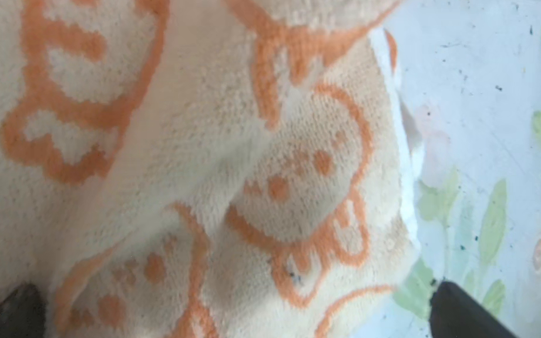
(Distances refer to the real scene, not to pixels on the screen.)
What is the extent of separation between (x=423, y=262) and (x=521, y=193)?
0.388ft

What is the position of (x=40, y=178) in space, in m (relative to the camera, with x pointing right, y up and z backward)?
(-0.054, -0.002, -0.091)

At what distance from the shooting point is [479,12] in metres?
0.223

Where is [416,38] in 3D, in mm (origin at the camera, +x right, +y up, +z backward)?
(70, 59, -188)

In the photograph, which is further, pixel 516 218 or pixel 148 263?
pixel 516 218

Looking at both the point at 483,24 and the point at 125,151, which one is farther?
the point at 483,24

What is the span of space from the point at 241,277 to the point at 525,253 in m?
0.262

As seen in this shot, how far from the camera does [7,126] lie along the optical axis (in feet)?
0.273

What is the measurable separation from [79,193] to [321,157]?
0.061 meters

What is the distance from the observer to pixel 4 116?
0.083 m

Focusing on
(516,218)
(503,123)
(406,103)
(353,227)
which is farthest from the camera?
(516,218)

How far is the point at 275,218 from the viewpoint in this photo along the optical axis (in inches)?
4.25

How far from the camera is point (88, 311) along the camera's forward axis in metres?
0.097

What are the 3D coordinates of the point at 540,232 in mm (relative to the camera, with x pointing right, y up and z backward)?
(189, -38, -311)

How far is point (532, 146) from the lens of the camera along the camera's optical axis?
0.950ft

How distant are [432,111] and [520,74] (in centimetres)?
10.7

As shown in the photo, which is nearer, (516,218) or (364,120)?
(364,120)

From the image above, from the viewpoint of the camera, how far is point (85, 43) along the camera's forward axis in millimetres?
87

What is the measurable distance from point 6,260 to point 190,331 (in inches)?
1.78

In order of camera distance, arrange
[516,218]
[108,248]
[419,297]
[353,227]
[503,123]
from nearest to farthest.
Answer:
[108,248]
[353,227]
[419,297]
[503,123]
[516,218]

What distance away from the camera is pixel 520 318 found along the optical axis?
30.3cm

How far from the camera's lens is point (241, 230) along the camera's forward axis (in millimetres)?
107
